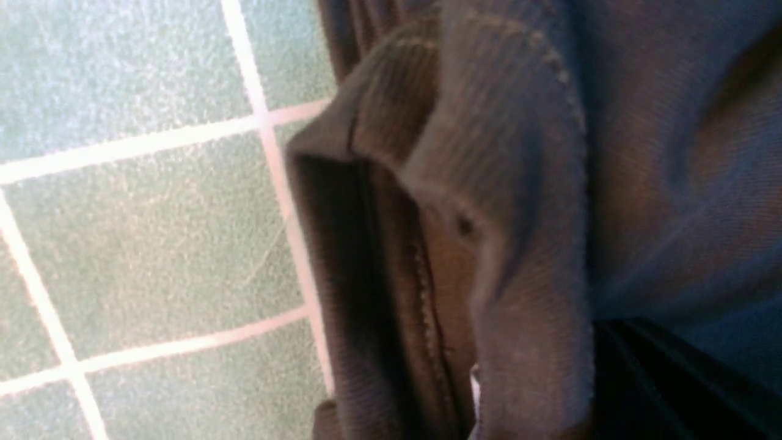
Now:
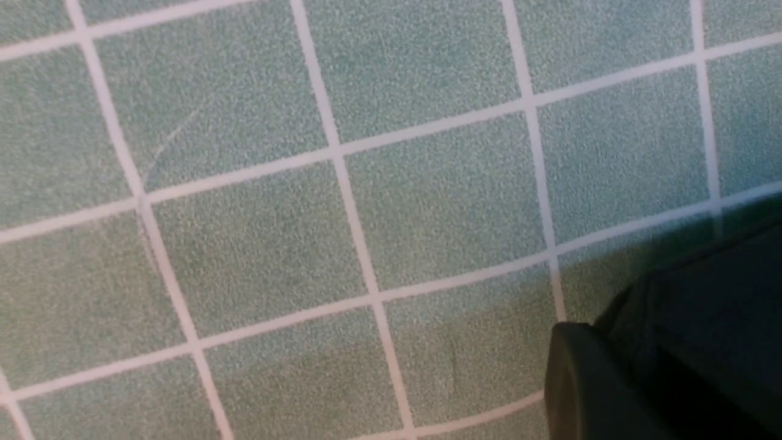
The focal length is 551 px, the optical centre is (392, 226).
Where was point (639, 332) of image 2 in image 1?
on the gripper
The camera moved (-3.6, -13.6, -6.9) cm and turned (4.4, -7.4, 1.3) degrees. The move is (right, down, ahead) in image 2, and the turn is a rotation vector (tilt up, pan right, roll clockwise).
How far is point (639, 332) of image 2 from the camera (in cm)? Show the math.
Same point in image 1: it moves with the camera, so can't triangulate
Estimated depth ≈ 11.0 cm
